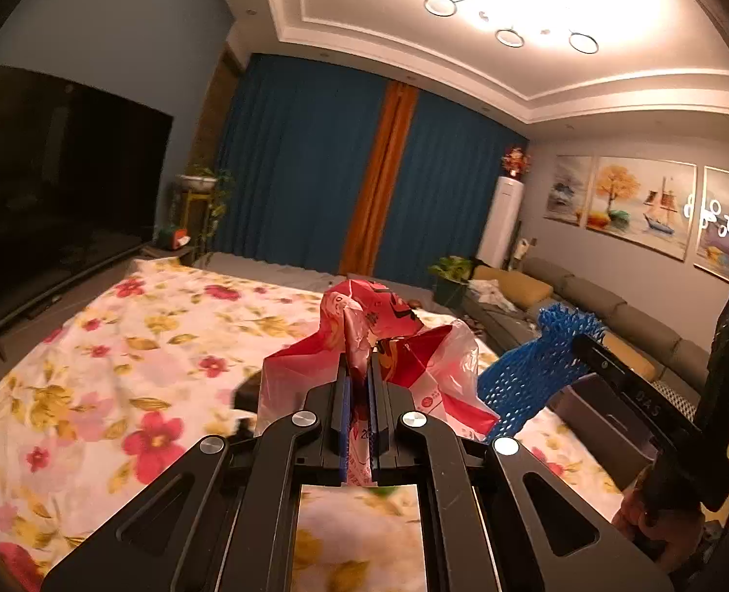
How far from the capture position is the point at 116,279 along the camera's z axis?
1087 mm

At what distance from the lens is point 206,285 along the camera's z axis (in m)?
0.520

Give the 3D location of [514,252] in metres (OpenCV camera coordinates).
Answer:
(1.765, -0.504, 3.153)

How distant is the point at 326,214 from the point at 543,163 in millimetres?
2602

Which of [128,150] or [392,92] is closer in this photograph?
[128,150]

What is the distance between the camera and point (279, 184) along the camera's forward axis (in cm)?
281.1

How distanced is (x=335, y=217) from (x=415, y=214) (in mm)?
865

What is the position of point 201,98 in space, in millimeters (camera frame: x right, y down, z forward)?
(-1282, -1548, 1684)

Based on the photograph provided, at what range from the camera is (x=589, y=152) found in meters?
2.048

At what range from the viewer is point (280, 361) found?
5.07 inches

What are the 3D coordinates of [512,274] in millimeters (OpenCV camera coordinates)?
(1475, -204, 2686)

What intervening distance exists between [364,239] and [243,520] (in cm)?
317.8

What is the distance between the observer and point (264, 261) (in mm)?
3050

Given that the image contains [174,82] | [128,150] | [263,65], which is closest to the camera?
[128,150]

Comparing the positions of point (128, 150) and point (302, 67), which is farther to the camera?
point (302, 67)

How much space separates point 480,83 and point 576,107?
1.054 meters

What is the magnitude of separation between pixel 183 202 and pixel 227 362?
6.282 ft

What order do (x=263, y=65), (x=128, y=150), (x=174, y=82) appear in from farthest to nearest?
(x=263, y=65) > (x=174, y=82) > (x=128, y=150)

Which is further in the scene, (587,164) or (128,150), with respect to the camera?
(587,164)

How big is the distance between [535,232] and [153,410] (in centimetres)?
350.3

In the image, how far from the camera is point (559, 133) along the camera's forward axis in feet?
7.797

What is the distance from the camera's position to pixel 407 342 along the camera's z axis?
0.458 feet

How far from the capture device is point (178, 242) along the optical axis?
1567mm
